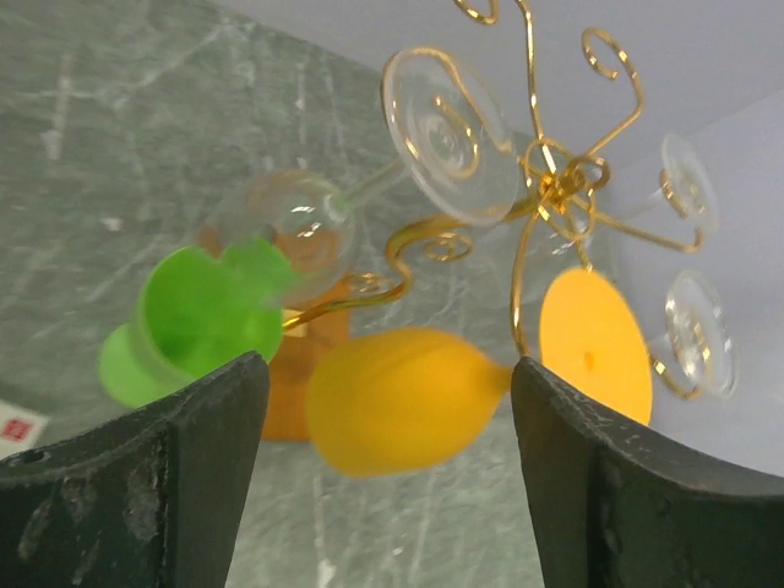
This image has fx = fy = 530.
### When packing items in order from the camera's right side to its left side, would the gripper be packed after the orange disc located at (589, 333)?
Yes.

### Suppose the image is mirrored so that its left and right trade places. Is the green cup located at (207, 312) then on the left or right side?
Right.

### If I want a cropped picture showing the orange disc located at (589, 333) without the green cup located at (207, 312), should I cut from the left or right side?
Left.

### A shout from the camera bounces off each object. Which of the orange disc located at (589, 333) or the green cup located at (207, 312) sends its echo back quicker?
The orange disc.

